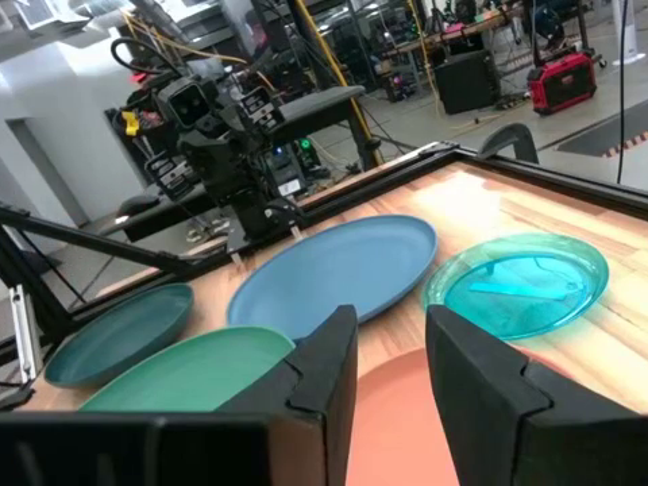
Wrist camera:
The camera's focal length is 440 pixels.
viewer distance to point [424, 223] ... 20.9in
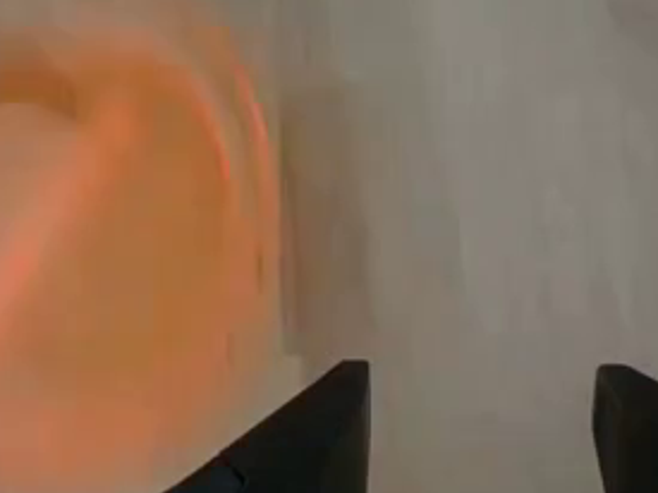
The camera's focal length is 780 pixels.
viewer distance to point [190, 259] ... 8.9in
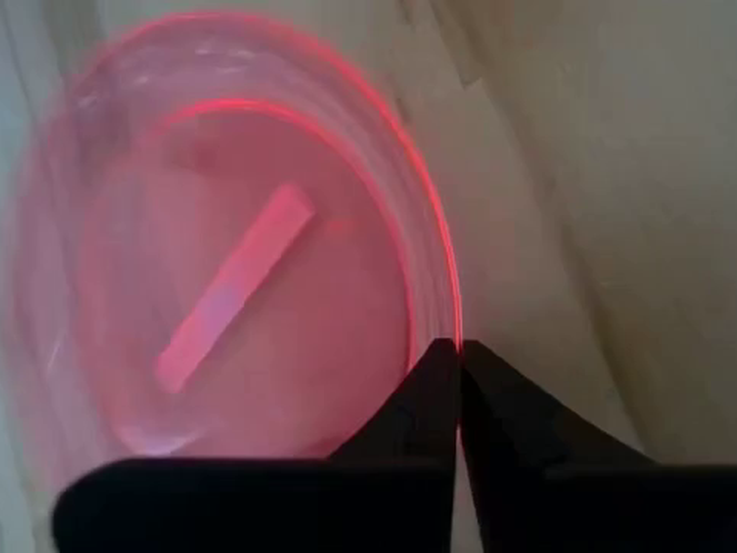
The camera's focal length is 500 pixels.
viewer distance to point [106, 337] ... 7.3in
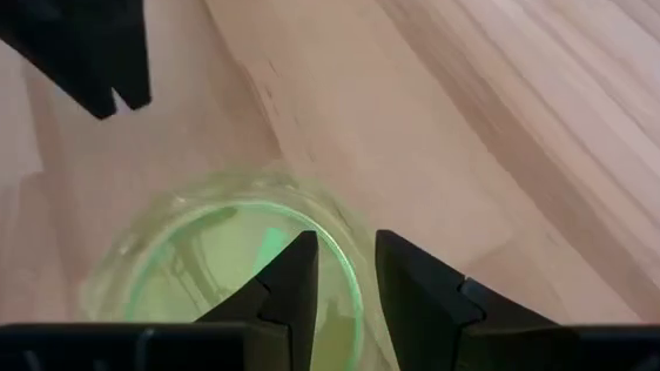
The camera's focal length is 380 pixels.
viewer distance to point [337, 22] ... 10.5in
